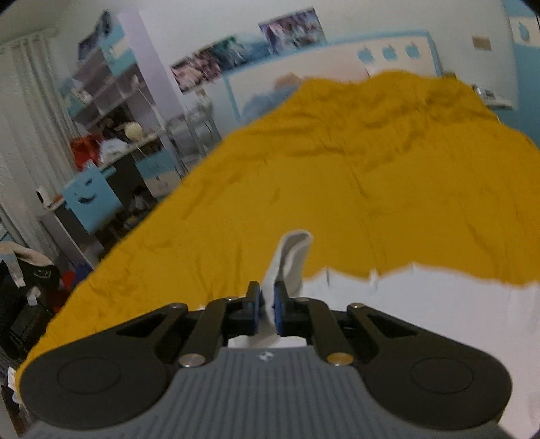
Input: Would you say pixel [327, 227] lies more than 300 millimetres from where the camera is? Reply YES or NO.
Output: YES
Input: what is distance of pixel [428, 58] to the camera
Output: About 1131 millimetres
Input: What's the z-distance of pixel [139, 192] from the camera?
Output: About 2454 millimetres
Input: How far apart are pixel [244, 174] and pixel [381, 231] in real space, point to point?
Output: About 615 millimetres
Input: Which one is closer up, pixel [381, 231] or pixel [244, 174]?
Output: Pixel [381, 231]
Input: Pixel [78, 81] or pixel [389, 105], which one's closer?
Output: Pixel [389, 105]
Input: What distance separates pixel [389, 105] from pixel [327, 227]?
Output: About 829 millimetres
